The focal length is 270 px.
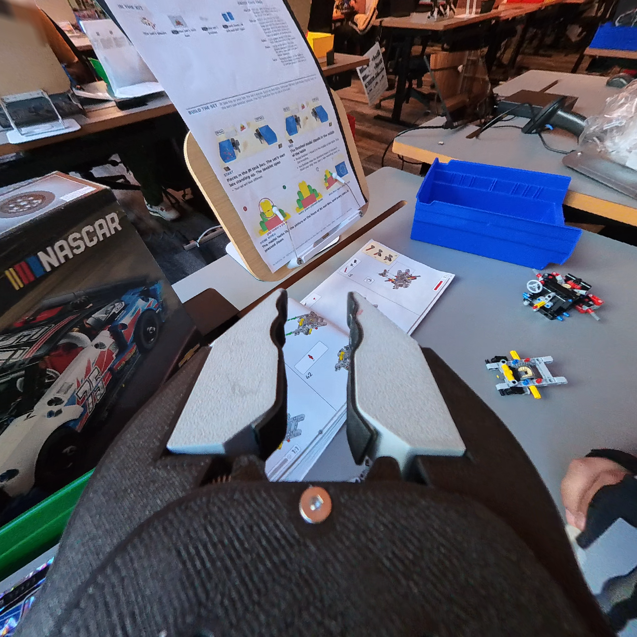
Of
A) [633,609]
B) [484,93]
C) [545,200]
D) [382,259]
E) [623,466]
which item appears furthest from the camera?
[484,93]

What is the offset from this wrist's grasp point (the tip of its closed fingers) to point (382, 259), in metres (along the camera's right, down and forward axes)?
(0.135, -0.109, 0.409)

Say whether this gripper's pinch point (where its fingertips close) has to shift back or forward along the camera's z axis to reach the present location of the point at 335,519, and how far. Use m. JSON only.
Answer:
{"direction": "back", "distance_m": 0.104}

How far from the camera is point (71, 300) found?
243 millimetres

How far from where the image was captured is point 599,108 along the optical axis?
954 millimetres

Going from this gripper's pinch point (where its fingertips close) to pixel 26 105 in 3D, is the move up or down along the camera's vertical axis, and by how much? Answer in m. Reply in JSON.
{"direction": "up", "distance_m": 0.783}

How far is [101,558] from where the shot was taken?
4.6cm

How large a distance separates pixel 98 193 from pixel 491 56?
5.231 meters

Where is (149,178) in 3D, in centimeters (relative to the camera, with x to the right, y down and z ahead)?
(-108.4, -89.6, 171.7)

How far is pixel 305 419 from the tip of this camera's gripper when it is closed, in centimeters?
25.1

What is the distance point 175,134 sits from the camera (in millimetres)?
1326

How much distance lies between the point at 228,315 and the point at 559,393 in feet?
1.728

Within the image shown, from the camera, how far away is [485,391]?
15.07 inches

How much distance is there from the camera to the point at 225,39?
371 millimetres

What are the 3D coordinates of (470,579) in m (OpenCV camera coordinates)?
(0.024, 0.040, 0.041)

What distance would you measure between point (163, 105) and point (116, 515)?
1.646 meters

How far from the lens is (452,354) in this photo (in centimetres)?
42.2

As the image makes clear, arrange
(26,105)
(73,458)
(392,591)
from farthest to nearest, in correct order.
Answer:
(26,105), (73,458), (392,591)

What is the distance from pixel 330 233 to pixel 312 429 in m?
0.346

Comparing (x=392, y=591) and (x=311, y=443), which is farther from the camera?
(x=311, y=443)

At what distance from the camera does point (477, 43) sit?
2978 millimetres

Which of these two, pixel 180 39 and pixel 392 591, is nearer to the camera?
pixel 392 591

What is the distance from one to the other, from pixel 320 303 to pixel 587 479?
38.7 centimetres

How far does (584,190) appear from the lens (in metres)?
0.594

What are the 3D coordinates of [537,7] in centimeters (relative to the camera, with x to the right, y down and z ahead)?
(263.9, -375.2, 322.4)

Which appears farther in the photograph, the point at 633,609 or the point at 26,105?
the point at 26,105

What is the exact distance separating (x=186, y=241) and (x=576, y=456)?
76.73 inches
